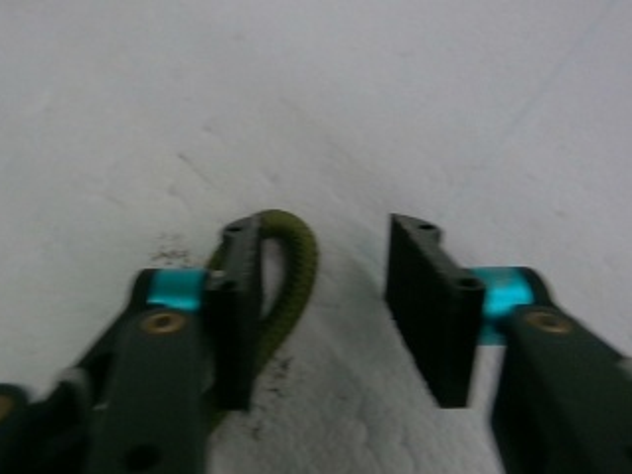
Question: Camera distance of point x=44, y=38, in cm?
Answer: About 12.1 cm.

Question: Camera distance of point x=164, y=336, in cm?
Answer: About 5.9 cm.

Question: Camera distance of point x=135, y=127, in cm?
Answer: About 11.5 cm.

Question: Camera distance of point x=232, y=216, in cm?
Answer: About 11.0 cm.

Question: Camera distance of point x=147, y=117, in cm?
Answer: About 11.6 cm.

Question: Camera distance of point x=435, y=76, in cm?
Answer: About 12.7 cm.

